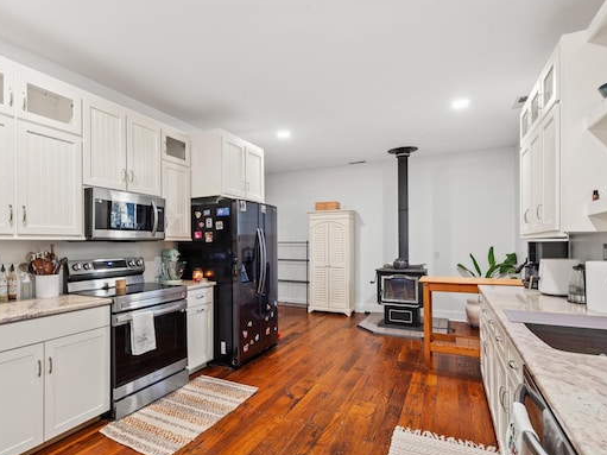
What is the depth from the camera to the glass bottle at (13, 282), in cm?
239.1
